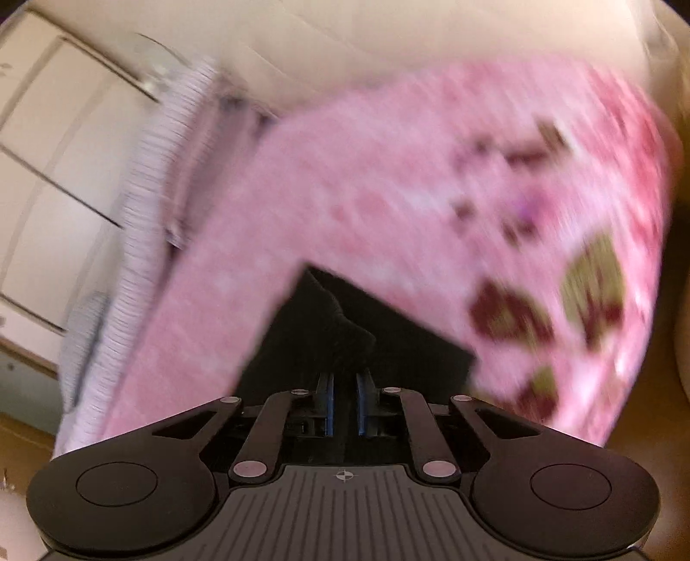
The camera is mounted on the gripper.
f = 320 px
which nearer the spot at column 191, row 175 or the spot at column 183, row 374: spot at column 183, row 374
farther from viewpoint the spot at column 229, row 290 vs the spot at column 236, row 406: spot at column 229, row 290
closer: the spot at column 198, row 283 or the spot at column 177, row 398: spot at column 177, row 398
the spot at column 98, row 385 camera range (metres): 0.71
